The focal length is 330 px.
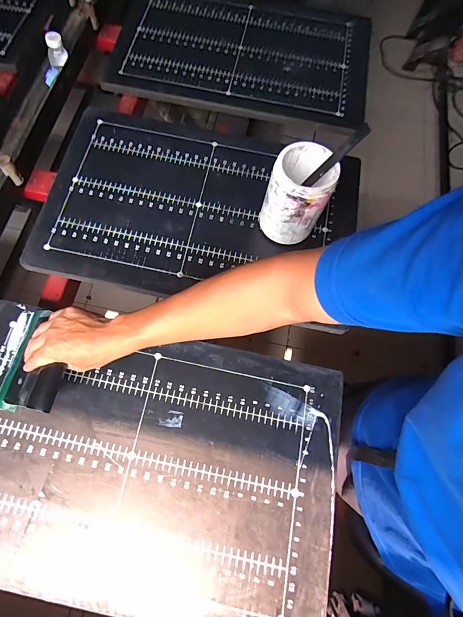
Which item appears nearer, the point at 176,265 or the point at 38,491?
the point at 38,491

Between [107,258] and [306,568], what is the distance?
58.7 centimetres

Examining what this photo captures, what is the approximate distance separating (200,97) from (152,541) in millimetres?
896

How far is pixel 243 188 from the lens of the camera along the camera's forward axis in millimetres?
723

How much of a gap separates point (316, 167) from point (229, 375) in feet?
1.26

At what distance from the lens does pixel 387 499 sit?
45.9 cm

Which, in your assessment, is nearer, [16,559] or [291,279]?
[291,279]

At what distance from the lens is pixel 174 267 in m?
0.61

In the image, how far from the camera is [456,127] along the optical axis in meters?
2.35

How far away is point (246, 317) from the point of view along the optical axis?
38.2 cm

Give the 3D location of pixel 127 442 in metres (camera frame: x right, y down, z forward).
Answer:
(-0.160, 0.207, 0.480)

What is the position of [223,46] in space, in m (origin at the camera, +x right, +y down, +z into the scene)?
(-0.026, -0.639, 0.892)

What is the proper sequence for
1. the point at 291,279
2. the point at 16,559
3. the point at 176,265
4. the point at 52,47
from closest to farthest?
the point at 291,279
the point at 16,559
the point at 176,265
the point at 52,47

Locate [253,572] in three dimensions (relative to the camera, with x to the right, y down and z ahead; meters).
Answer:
(0.030, 0.367, 0.432)

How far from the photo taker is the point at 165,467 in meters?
0.47

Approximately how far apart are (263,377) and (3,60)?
3.116 ft

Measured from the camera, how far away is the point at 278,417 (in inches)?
20.67

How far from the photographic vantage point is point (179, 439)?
492 millimetres

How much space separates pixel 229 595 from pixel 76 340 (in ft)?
1.32

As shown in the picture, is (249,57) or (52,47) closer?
(52,47)

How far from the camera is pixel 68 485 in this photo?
17.51 inches

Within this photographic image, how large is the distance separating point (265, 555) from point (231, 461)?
13.4cm

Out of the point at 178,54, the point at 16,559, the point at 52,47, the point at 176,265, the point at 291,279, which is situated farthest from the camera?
the point at 178,54
